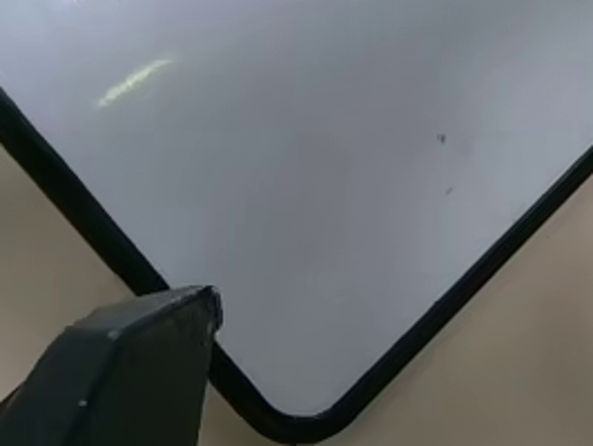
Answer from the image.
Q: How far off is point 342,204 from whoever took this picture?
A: 13.6 cm
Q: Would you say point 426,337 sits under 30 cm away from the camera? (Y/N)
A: Y
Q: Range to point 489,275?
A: 14.5 cm
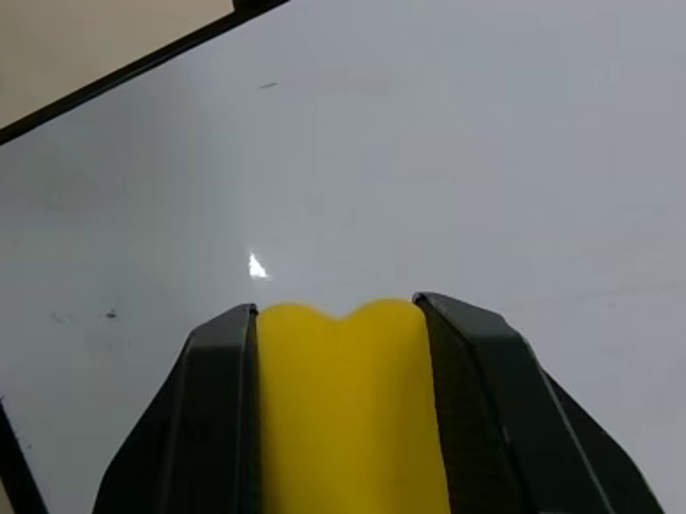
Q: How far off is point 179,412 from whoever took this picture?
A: 7.1 cm
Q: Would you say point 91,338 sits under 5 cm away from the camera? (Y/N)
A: N
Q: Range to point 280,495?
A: 8.3 cm
